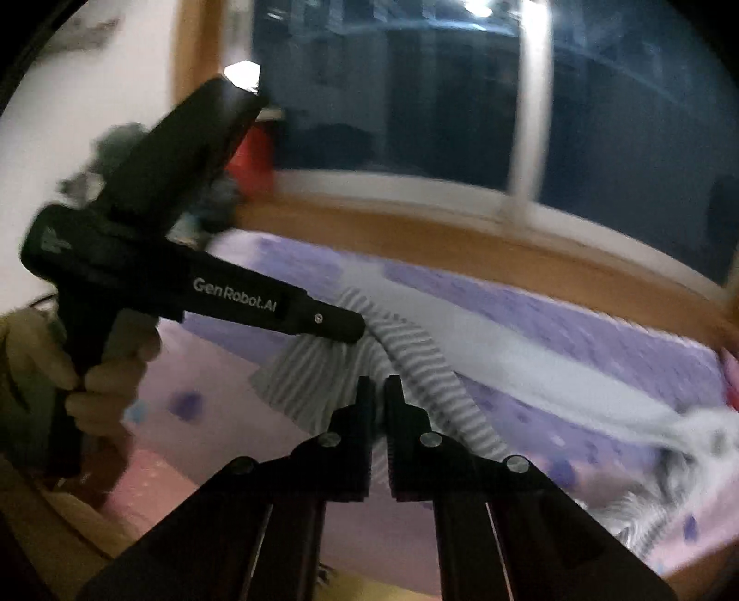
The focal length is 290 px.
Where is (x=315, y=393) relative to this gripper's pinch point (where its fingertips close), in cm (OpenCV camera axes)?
(-3.1, 0.9, 2.1)

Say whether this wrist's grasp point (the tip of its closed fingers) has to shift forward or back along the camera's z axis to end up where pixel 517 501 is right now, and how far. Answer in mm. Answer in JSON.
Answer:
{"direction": "back", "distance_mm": 77}

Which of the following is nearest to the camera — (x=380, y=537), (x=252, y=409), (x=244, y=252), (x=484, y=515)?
(x=484, y=515)

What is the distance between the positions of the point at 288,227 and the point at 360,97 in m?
0.296

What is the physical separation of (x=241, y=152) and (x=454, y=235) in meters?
0.484

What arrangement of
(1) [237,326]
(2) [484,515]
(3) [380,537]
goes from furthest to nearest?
(1) [237,326] > (3) [380,537] > (2) [484,515]

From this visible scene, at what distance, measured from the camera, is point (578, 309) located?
375mm

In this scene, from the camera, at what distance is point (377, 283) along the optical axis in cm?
41.8

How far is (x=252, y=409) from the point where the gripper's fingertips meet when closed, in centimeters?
18.1

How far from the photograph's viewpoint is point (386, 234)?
0.472m

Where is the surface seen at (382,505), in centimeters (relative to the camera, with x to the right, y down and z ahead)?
(0.9, 15.1, 18.1)

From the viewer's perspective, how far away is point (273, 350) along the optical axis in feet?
1.046

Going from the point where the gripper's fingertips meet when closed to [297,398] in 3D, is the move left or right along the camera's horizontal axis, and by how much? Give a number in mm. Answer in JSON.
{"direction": "left", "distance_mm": 41}

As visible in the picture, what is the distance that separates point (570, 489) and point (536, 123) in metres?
0.516

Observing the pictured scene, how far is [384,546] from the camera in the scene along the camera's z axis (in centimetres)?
15.4

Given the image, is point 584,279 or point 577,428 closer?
point 577,428

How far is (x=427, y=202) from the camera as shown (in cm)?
50.3

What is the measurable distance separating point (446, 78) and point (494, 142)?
14.3 cm

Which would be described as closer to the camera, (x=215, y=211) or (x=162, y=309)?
(x=162, y=309)

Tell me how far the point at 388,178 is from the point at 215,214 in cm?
37.5

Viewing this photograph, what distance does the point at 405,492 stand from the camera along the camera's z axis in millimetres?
62

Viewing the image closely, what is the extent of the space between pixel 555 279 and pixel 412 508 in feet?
1.257

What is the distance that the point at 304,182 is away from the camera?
0.572m

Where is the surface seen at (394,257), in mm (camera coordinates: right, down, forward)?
(42, -90, 483)

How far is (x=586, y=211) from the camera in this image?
15.03 inches

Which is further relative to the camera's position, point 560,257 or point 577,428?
point 560,257

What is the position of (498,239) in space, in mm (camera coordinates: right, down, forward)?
(199, -109, 399)
